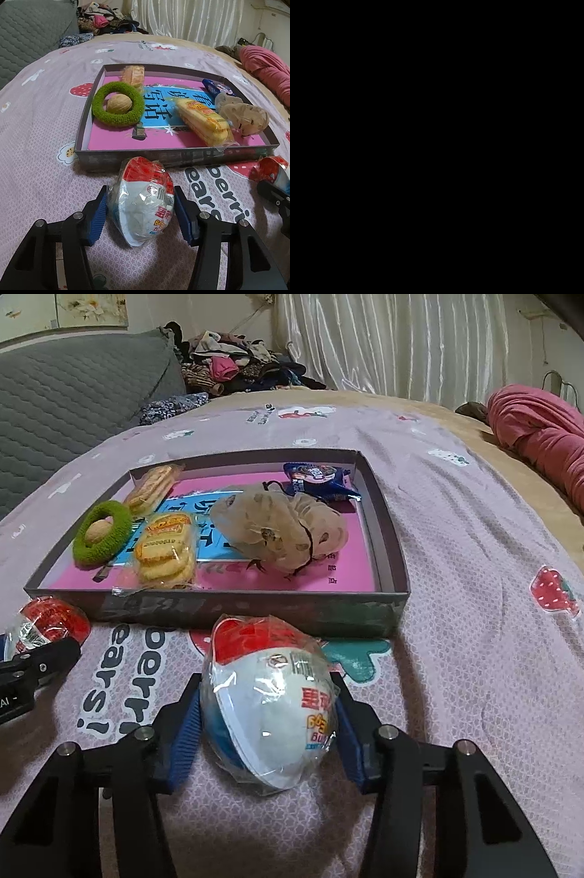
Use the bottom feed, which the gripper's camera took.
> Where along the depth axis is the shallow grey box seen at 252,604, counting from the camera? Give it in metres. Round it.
0.15m
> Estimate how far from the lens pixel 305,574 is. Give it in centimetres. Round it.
19cm
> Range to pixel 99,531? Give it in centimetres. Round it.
22cm
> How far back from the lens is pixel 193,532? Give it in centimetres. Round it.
19cm
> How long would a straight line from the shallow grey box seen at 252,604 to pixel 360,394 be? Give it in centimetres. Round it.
133cm
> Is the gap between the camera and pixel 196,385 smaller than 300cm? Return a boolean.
true
